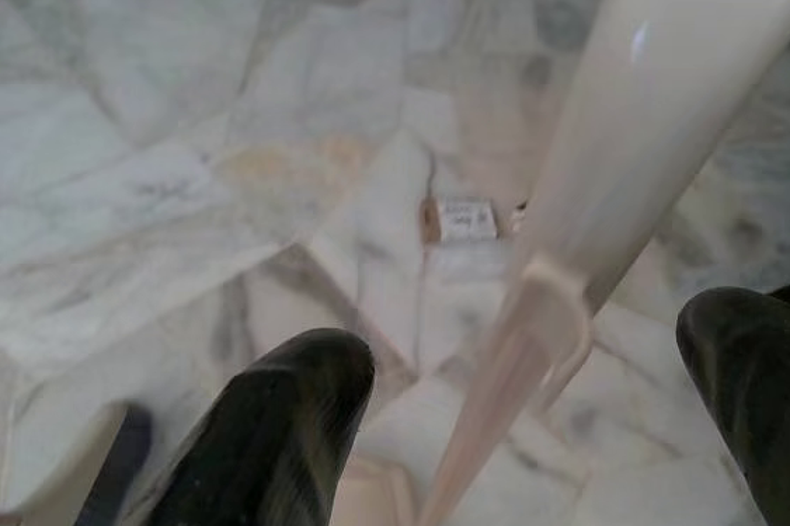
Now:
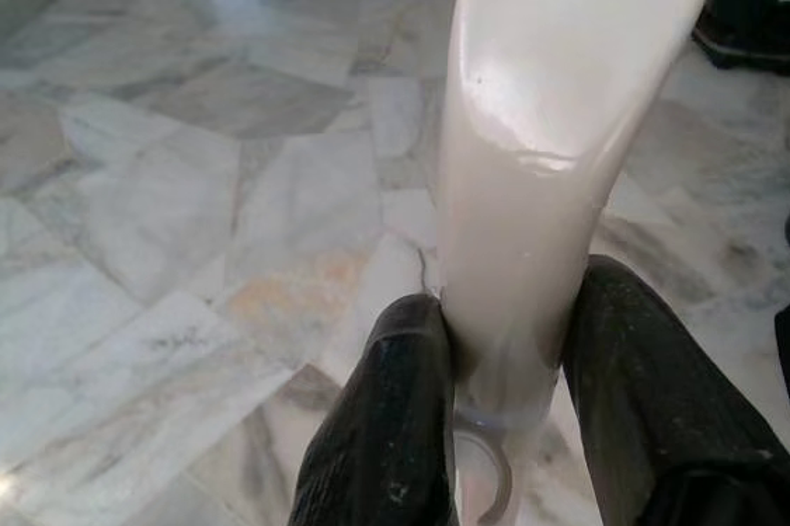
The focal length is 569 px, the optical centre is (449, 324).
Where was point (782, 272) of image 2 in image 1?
[781, 256]
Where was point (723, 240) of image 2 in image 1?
[734, 213]
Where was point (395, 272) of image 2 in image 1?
[402, 171]
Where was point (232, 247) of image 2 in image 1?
[238, 108]
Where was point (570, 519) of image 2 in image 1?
[525, 444]
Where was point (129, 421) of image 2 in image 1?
[104, 261]
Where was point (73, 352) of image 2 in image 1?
[54, 179]
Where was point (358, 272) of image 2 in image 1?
[364, 163]
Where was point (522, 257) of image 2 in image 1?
moved
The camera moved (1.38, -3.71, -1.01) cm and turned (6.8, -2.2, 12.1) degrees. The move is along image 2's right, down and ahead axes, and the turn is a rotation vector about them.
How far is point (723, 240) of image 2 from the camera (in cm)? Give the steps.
Match in image 1: (734, 213)
Lens distortion: small
With the camera's turn undone = (734, 213) rotated by (-6.8, 2.2, -12.1) degrees = (732, 221)
Disparity in y = 221 - 240 = -19 px
Pixels from centre = 221 - 324 = -103 px
Depth = (focal length · move down - pixels from centre · move ahead) / disparity = (569 · (-3.71) - (-103) · (-1.01)) / (-19) = (-2110.99 - 104.03) / (-19) = -2215.02 / (-19) = 116.6 cm
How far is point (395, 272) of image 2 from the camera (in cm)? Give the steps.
Match in image 1: (402, 171)
Lens distortion: small
With the camera's turn undone = (402, 171) rotated by (-6.8, 2.2, -12.1) degrees = (401, 252)
Disparity in y = 252 - 272 = -20 px
Pixels from centre = 252 - 324 = -72 px
Depth = (focal length · move down - pixels from centre · move ahead) / disparity = (569 · (-3.71) - (-72) · (-1.01)) / (-20) = (-2110.99 - 72.72) / (-20) = -2183.71 / (-20) = 109.2 cm
